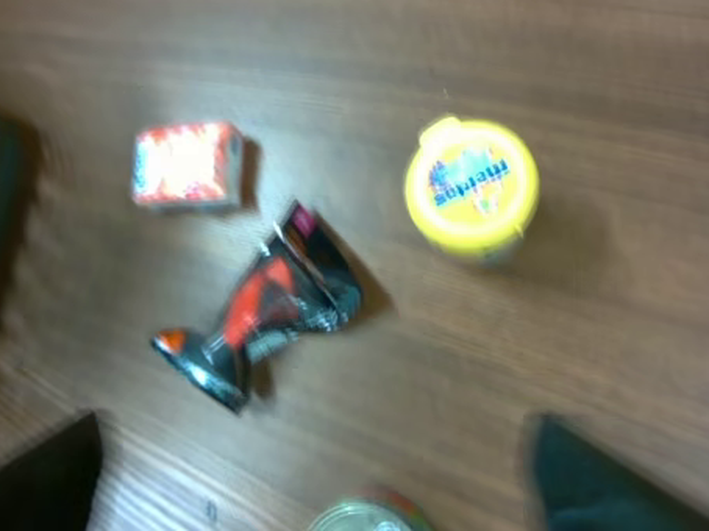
1. If fog creeps into the image from the top edge, which of the small red packet at <186, 166> or the crumpled black-and-red wrapper is swallowed first?
the small red packet
2. A card covers exactly one half of the image, left or right. Which half must it be if the small red packet at <186, 166> is showing?
right
3. Starting from the centre of the picture, which direction leads toward the yellow round tub at <472, 186>, left or right?
right
